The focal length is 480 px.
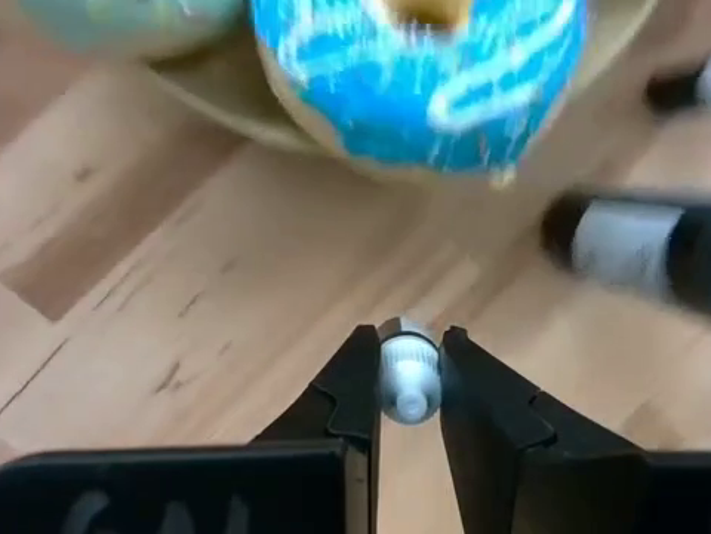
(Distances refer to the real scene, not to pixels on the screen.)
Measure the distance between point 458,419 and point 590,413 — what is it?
0.456ft

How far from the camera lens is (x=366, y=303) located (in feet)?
0.550

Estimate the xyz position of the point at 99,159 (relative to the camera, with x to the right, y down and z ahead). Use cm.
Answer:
(-7.6, -3.2, 14.5)

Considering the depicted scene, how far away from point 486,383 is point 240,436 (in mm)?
118

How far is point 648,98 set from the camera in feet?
0.564

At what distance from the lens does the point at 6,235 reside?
5.70 inches

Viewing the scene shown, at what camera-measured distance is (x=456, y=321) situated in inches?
6.91

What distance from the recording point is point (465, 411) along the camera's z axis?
8.0cm

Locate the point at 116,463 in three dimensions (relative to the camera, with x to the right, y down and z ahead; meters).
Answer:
(-0.017, 0.014, 0.035)

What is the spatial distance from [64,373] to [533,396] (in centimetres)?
14.6

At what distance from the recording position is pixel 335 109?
105 mm

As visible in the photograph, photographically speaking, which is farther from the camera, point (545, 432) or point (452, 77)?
point (452, 77)

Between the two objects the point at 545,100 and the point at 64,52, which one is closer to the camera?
the point at 545,100

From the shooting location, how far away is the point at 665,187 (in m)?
0.180

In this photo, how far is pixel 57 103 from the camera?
0.141m

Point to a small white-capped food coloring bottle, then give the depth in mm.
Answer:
[409,370], 94 mm

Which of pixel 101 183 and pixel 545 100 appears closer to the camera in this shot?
pixel 545 100

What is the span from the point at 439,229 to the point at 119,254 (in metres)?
0.104
